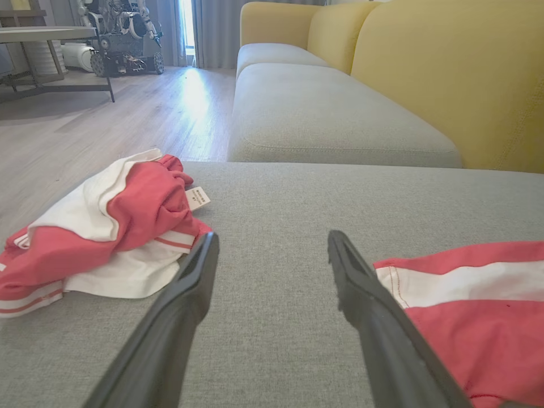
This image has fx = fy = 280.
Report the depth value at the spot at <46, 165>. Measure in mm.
1182 millimetres
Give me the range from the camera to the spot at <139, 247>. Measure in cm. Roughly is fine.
23 centimetres
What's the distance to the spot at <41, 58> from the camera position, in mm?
2440 millimetres
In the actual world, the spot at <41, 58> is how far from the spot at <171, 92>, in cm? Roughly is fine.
129 centimetres
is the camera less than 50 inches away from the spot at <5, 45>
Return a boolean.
false
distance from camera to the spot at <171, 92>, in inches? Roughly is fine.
93 inches
